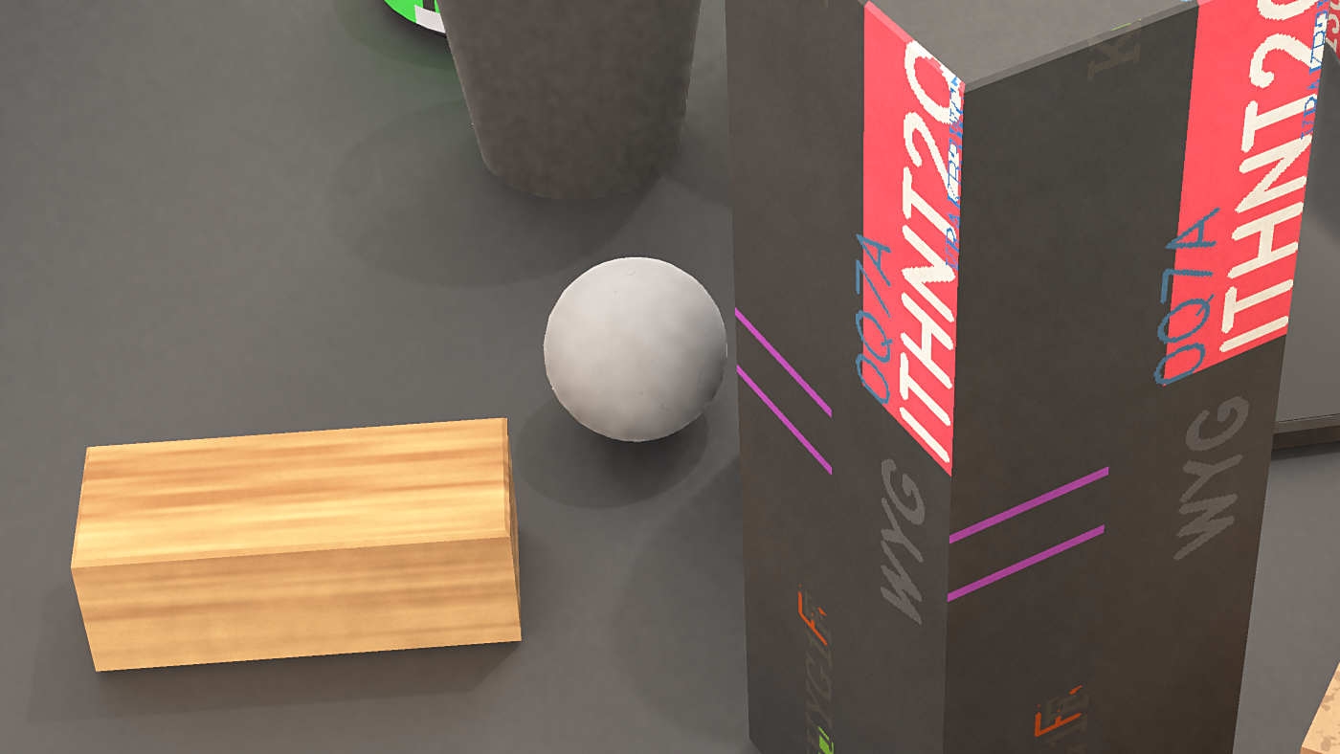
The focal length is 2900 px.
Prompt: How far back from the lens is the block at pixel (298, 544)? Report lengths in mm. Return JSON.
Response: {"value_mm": 612}

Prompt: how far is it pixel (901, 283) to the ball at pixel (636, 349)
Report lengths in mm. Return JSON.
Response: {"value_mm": 192}

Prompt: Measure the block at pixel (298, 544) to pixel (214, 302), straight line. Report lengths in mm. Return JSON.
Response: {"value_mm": 133}

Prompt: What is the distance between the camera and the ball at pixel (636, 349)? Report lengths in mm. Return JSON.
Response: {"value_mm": 653}

